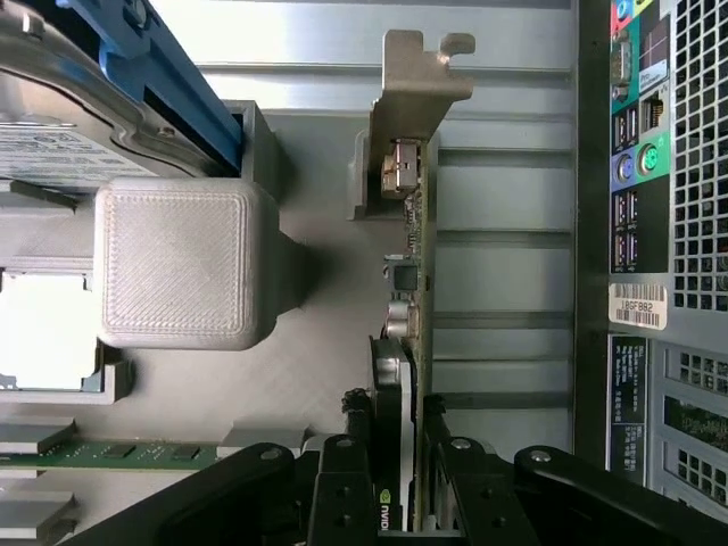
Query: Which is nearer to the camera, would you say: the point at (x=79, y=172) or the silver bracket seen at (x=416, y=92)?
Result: The silver bracket seen at (x=416, y=92) is closer to the camera.
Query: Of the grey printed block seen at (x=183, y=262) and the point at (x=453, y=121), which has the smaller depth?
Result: The grey printed block seen at (x=183, y=262), I think.
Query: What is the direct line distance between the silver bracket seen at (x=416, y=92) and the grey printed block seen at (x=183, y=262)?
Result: 59 mm
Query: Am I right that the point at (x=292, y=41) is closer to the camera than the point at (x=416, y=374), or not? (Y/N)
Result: N.
